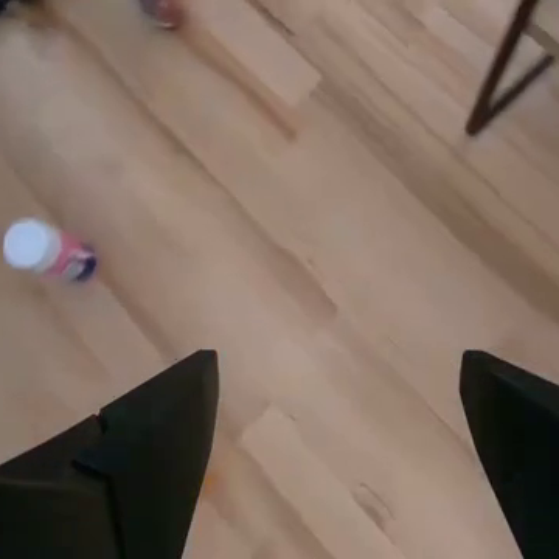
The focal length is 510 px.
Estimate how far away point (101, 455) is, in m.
0.061
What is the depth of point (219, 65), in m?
0.473
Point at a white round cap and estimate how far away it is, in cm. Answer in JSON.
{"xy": [30, 238], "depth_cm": 38.3}
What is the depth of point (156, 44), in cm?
48.7
